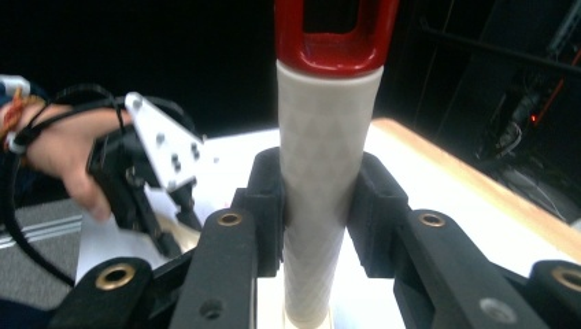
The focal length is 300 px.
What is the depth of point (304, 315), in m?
0.130
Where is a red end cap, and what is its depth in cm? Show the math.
Position in the image: (324, 54)
Endpoints: (276, 38), (389, 38)
Size in pixels = 389 - 276 = 113 px
True size ≈ 2.6 cm
Distance = focal length * true size / size in pixels = 300 * 2.6 / 113 = 6.9 cm
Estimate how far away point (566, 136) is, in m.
1.476
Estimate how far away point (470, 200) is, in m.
0.421
